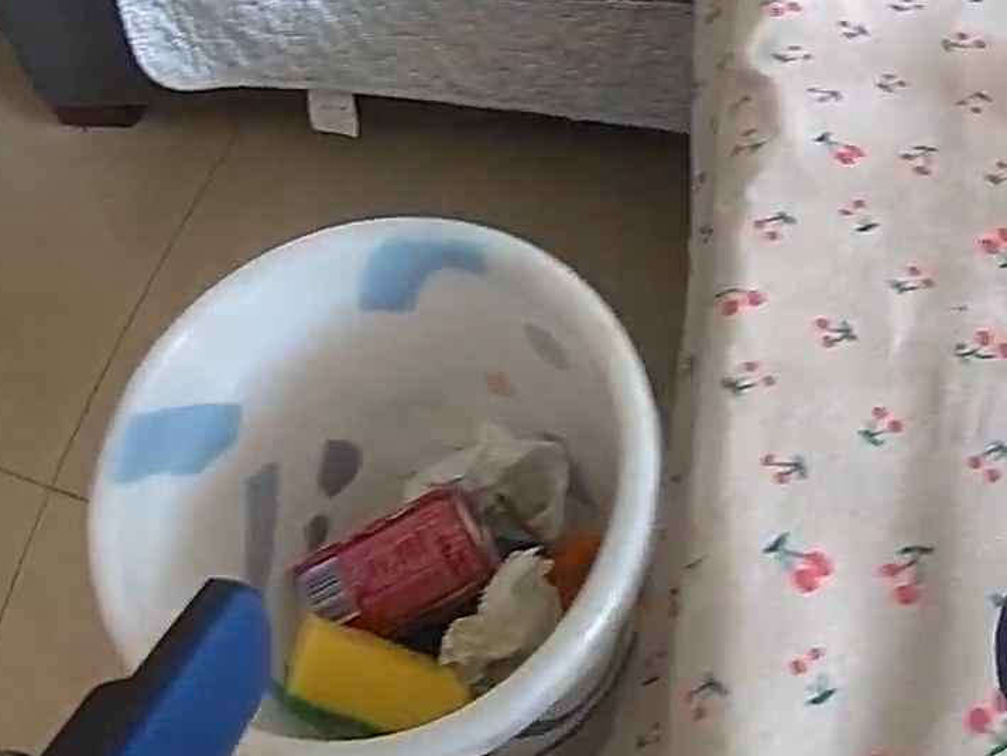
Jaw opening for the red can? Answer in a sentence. For the red can, the width is 4.7 cm.
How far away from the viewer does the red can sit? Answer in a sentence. The distance from the camera to the red can is 34.8 cm.
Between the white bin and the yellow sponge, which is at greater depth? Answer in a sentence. Seen from the camera, of the white bin and the yellow sponge the further one is the white bin.
